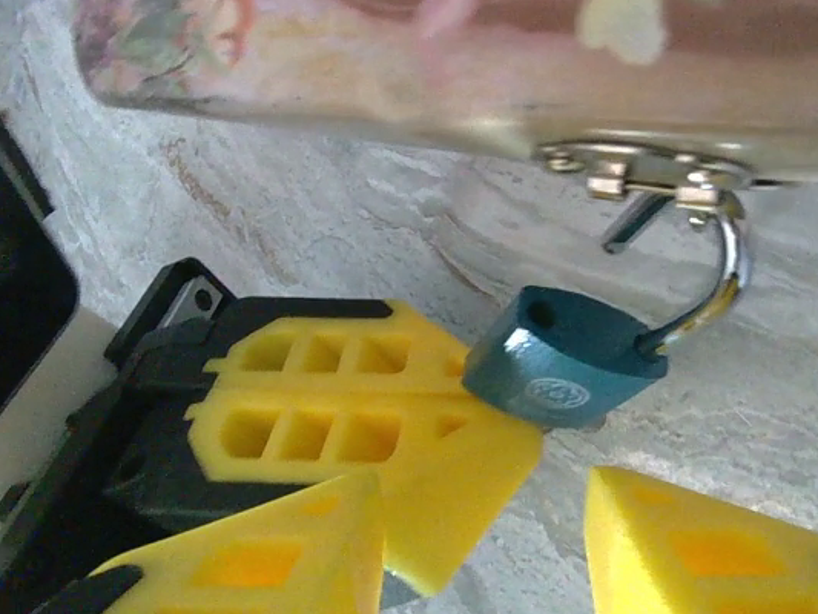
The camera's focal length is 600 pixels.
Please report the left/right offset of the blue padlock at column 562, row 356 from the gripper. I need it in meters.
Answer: 0.011 meters right
